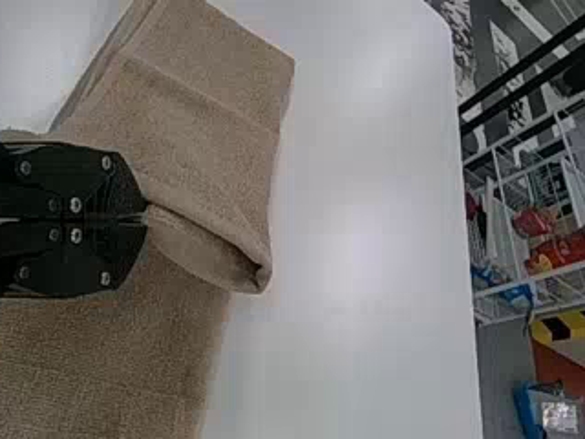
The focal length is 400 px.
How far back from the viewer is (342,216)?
1.426ft

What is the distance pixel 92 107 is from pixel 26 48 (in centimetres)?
7.8

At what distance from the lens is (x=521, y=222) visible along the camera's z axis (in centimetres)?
159.3

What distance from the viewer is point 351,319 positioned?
38.3 centimetres

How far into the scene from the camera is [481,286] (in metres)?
1.694

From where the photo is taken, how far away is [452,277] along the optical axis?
497mm

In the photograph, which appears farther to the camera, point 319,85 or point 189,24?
point 319,85

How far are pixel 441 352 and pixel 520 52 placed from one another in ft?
15.633

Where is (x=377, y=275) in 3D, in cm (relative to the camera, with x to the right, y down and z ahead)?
(9.0, 6.0, 42.7)

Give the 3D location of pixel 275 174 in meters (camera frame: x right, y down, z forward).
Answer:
(-0.018, -0.046, 0.405)

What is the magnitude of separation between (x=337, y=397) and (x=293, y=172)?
220 millimetres

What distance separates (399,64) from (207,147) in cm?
44.9

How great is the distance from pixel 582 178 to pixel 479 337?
2.748 feet

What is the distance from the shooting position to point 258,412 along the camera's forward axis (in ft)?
0.970

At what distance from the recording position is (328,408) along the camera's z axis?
0.329m

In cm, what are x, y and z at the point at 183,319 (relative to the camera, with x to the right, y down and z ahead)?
(-7.9, 7.2, 28.3)

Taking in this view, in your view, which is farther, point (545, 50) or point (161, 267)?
point (545, 50)

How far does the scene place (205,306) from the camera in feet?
0.972

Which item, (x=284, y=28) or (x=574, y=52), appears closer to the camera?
(x=284, y=28)

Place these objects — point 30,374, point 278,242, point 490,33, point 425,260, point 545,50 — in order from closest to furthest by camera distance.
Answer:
point 30,374
point 278,242
point 425,260
point 545,50
point 490,33

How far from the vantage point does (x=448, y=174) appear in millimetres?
600

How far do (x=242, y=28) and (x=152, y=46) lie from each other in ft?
0.428

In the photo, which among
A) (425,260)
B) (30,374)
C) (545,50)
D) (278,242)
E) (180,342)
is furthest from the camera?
(545,50)
